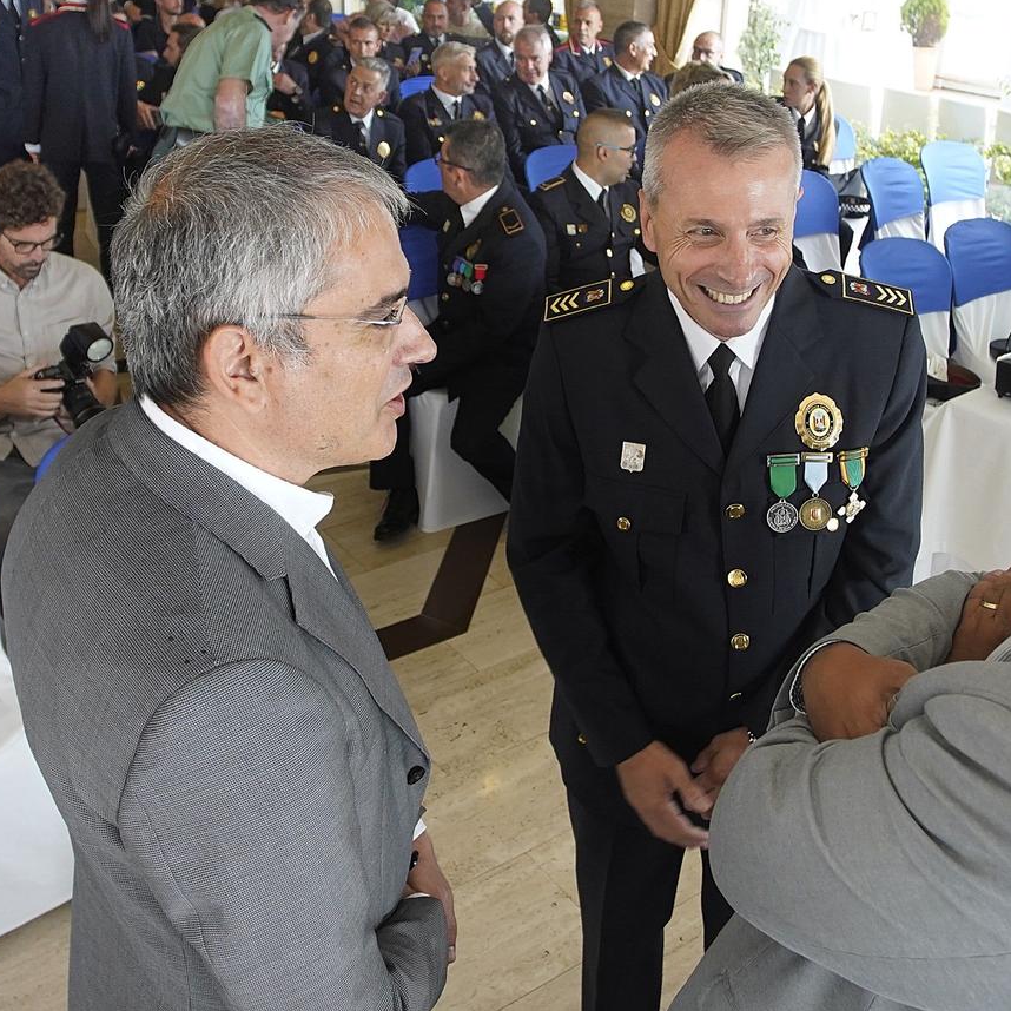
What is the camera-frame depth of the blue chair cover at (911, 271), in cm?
453.9
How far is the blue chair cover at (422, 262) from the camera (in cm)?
496.9
